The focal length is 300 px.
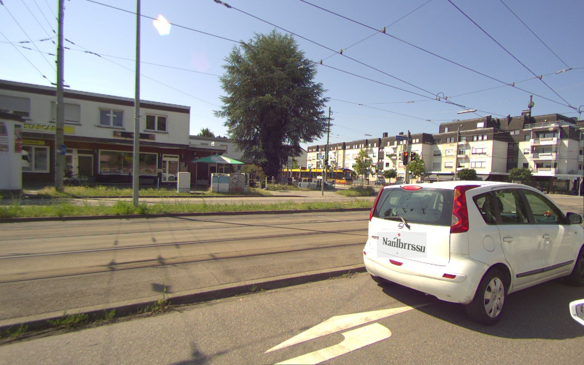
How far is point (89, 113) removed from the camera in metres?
23.0

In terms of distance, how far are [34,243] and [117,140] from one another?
812 inches

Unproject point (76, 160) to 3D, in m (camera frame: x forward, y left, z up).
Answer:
(25.00, 18.15, 1.97)

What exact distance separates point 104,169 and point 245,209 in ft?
65.9

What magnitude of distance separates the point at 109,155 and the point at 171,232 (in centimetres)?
2726

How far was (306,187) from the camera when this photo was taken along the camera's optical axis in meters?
31.0

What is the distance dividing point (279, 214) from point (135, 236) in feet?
17.9

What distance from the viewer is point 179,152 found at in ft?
92.9

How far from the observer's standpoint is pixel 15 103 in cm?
2089

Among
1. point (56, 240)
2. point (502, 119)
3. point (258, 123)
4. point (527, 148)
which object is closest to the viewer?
point (56, 240)

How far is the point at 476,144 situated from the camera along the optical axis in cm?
6385

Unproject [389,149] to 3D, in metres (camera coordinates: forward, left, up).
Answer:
(79.58, -25.28, 8.98)

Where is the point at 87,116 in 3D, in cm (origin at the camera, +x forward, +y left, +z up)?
(2292, 1584, 505)

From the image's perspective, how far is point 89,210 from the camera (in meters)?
8.95

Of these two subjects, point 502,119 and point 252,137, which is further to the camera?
point 502,119

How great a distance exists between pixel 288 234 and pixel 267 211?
13.3 feet

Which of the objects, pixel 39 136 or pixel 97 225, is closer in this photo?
pixel 97 225

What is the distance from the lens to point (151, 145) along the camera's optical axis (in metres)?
27.0

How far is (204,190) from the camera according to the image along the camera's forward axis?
847 inches

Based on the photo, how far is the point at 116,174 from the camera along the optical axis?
2580 centimetres

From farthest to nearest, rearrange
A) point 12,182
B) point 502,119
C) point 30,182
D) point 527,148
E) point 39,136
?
point 502,119, point 527,148, point 39,136, point 30,182, point 12,182

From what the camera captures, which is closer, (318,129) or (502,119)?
(318,129)

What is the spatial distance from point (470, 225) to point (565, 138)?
239 feet
